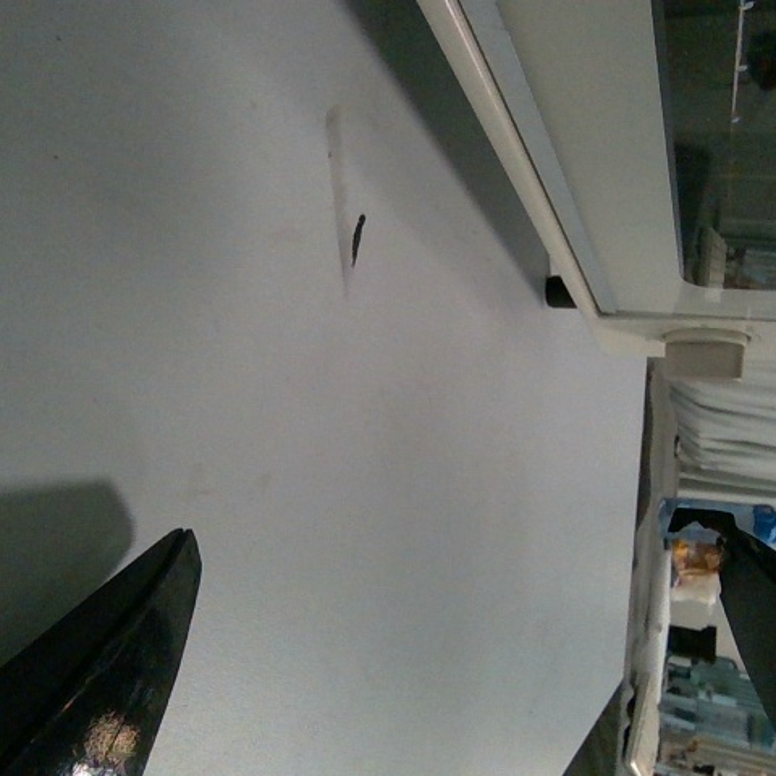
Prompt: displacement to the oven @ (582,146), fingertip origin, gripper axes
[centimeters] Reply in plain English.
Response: Relative to the gripper's fingertips, the oven @ (582,146) is positioned 4.1 cm to the right, 4.3 cm up and 9.6 cm forward.

